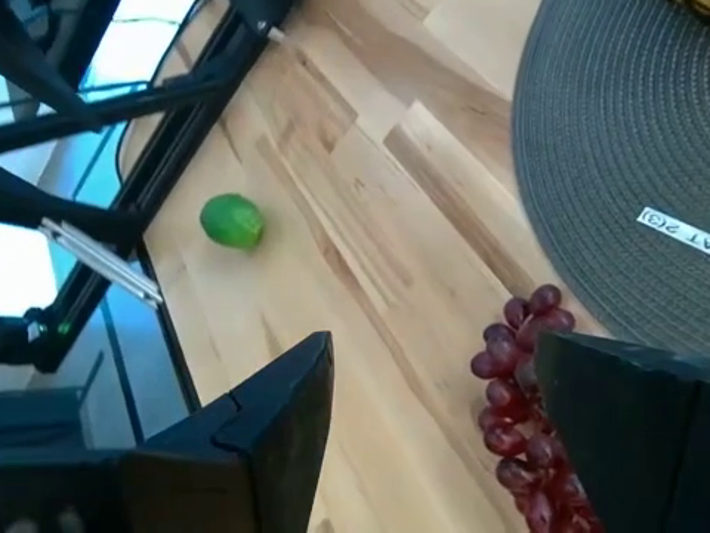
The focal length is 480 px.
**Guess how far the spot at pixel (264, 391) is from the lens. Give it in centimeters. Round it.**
Its depth is about 8 cm.

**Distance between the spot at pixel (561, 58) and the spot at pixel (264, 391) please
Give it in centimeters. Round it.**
About 31 cm.

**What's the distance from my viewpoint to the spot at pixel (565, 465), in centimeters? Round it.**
I'd estimate 23 cm.

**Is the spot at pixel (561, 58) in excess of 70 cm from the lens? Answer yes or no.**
no

